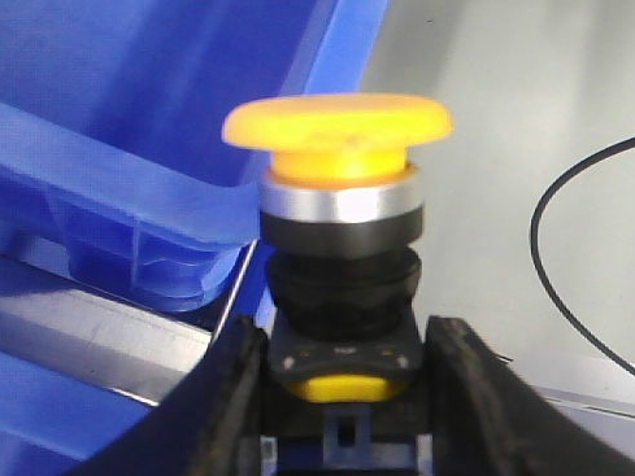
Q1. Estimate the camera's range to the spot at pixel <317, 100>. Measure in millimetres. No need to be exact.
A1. 107

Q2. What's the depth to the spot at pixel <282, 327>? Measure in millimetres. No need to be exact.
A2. 110

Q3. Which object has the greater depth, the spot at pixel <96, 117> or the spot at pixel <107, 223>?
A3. spot at pixel <96, 117>

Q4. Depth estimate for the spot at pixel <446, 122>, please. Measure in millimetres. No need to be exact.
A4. 105

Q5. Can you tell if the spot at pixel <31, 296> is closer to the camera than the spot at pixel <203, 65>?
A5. Yep.

